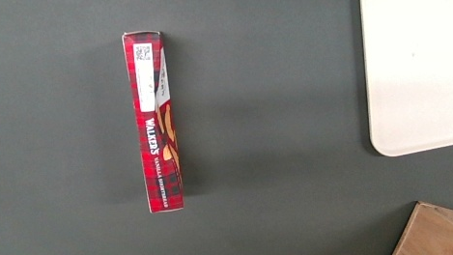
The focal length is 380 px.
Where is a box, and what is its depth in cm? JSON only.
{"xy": [144, 49], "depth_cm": 39.9}
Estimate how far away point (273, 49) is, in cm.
49.8
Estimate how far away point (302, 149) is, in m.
0.537
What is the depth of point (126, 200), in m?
0.562
